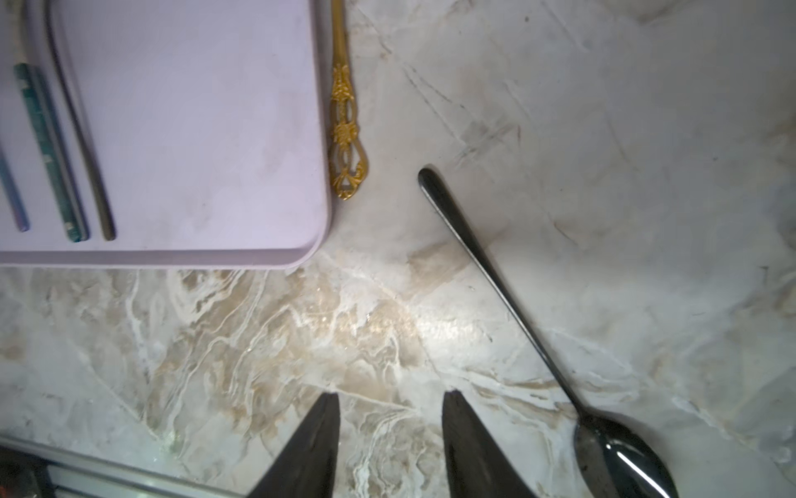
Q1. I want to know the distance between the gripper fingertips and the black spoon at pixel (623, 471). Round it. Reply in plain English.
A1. Roughly 5in.

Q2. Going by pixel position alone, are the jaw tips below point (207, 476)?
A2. No.

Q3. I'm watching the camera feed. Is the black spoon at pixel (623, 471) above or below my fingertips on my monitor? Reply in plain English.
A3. In the picture, the black spoon at pixel (623, 471) is below the fingertips.

